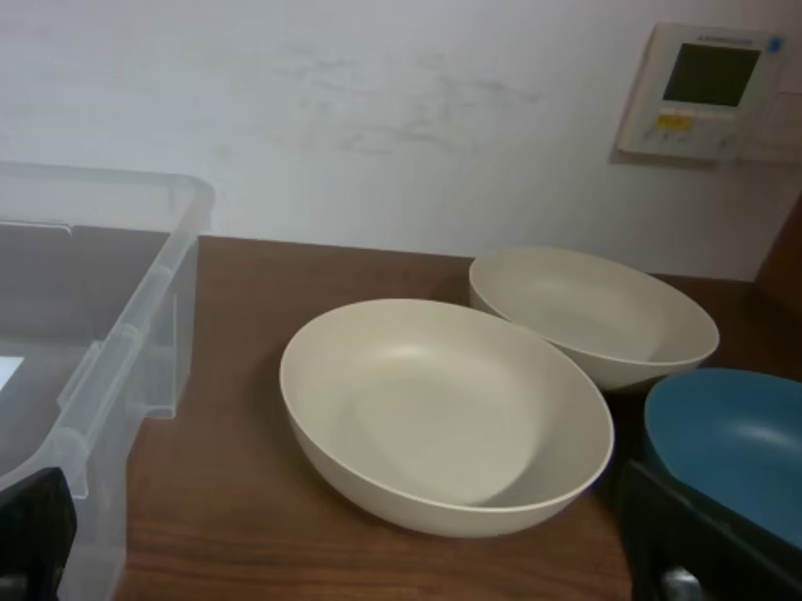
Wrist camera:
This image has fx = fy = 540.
Query: Looking at the frame, which way is the blue bowl at column 762, row 439 from the container at column 0, row 272, up or down?
[A] down
[B] up
Result: [A]
Query: gripper close to the blue bowl at column 762, row 439: should it move right or left to line up?
[A] right
[B] left
Result: [A]
Query: To bring the container at column 0, row 272 into line with the stationary gripper, toward which side of the picture should it be moved?
[A] left
[B] right
Result: [B]
